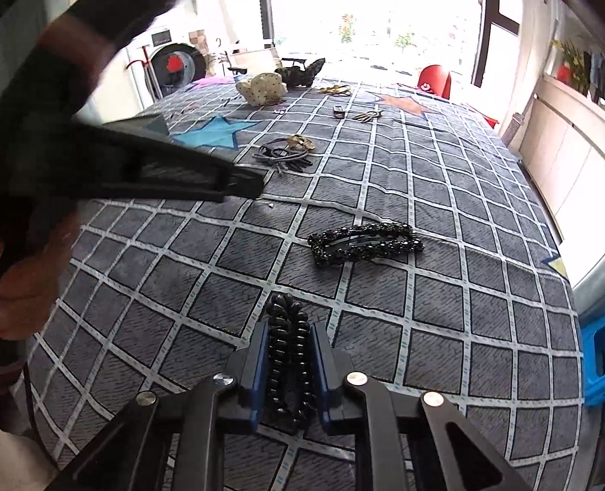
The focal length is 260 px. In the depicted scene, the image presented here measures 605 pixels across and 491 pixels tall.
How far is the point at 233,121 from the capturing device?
32.1 centimetres

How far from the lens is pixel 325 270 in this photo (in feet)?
0.520

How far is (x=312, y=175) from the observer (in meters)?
0.225

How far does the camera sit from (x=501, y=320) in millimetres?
130

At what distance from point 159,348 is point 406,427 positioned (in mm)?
132

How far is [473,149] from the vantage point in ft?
0.949

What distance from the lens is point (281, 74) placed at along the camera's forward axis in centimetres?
40.1

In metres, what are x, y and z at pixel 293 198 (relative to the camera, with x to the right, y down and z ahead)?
(-0.007, -0.038, 0.202)

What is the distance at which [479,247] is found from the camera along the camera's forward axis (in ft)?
0.562

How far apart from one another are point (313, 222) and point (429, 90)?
185.0cm

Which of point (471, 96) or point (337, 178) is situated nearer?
point (337, 178)

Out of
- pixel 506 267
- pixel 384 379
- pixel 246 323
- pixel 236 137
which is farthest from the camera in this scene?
pixel 236 137

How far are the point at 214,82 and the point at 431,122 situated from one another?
534 mm

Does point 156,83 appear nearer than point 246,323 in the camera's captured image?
No

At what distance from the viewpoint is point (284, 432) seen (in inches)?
3.78

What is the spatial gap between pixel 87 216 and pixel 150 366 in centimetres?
20.4

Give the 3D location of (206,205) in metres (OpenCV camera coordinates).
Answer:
(-0.079, -0.034, 0.200)
